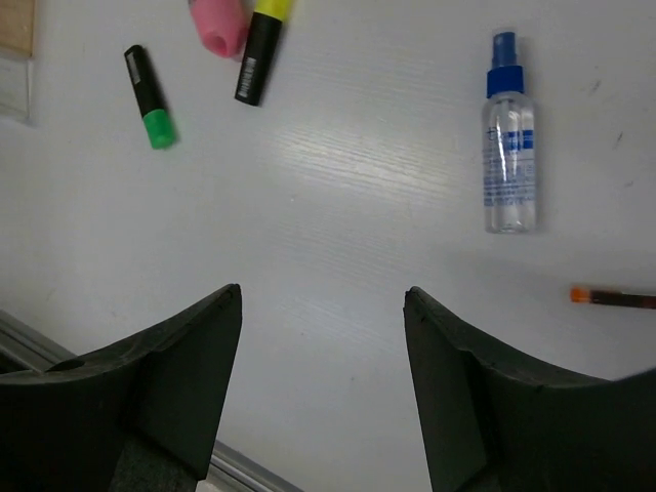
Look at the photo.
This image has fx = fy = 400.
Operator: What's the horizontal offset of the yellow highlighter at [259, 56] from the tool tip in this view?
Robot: Left by 6.1 cm
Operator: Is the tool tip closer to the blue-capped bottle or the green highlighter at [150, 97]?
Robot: The blue-capped bottle
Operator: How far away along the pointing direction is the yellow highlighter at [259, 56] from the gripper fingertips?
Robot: Approx. 25.5 cm
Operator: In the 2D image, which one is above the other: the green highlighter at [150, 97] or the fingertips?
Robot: The green highlighter at [150, 97]
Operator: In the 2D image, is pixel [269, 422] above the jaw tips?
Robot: No
